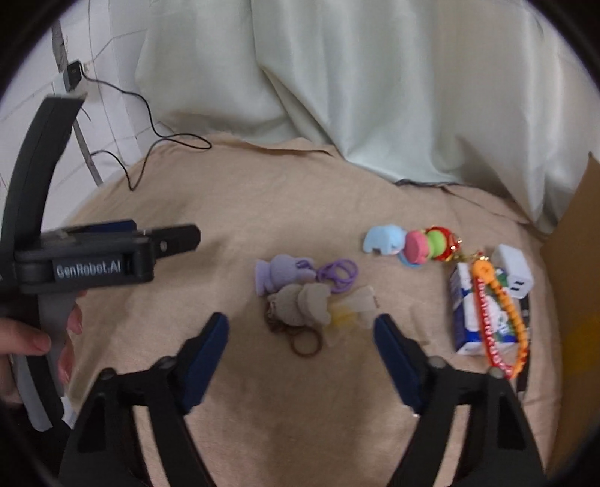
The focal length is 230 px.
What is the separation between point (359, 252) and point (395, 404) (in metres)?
0.13

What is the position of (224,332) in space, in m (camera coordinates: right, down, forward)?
(-0.036, 0.036, 0.100)

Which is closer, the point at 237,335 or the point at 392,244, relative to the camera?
the point at 237,335

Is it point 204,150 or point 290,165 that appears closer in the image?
point 290,165

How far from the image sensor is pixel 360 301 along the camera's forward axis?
171 mm

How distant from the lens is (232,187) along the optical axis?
11.23 inches

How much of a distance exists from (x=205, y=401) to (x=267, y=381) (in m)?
0.05

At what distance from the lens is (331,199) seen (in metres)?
0.26

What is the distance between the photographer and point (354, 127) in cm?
28.5

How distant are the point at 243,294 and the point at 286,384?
0.262ft

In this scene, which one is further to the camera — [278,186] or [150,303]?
[278,186]

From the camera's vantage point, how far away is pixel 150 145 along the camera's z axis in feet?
1.27

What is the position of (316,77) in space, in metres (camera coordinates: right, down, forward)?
(0.021, -0.233, 0.234)

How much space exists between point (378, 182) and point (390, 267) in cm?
13.6

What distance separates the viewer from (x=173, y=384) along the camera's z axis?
6.1 cm

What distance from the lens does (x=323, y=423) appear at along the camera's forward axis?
0.11m

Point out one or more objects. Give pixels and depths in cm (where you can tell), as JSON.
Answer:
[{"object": "blue foam toy", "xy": [386, 240], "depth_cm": 18.0}, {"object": "blue-white pack", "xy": [469, 311], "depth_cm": 13.0}, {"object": "clear packet", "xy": [353, 307]}, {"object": "cardboard box", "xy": [578, 281]}, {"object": "purple plush keychain", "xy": [281, 275], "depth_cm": 16.9}, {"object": "orange bead chain", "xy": [503, 311]}]

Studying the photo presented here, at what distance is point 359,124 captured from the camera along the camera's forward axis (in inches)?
11.11
